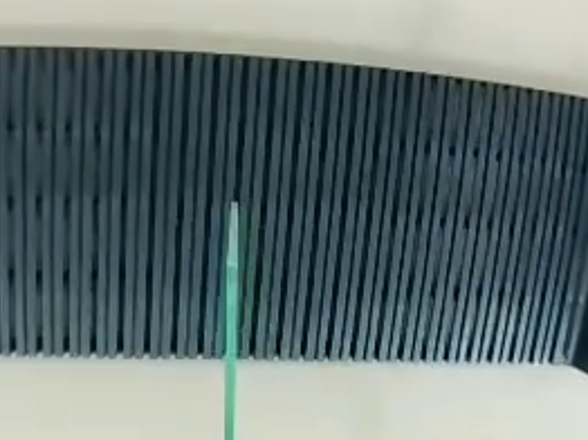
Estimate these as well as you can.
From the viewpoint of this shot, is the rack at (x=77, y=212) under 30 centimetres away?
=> No
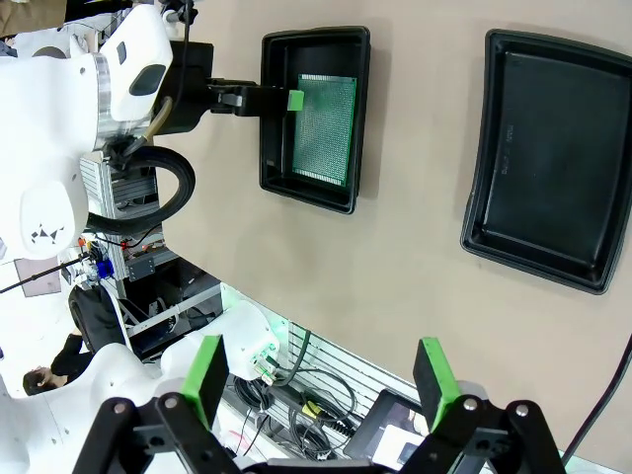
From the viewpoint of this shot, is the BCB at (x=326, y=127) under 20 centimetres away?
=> No
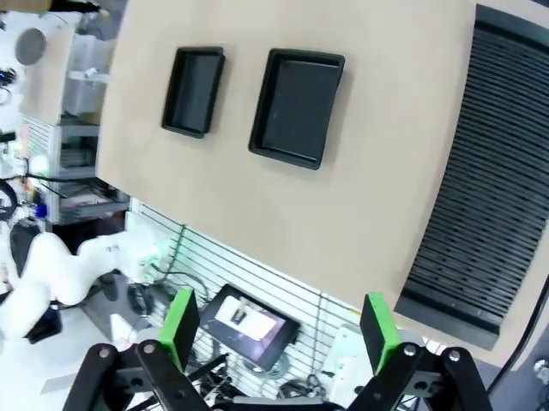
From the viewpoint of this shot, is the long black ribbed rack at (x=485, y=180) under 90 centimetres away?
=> Yes
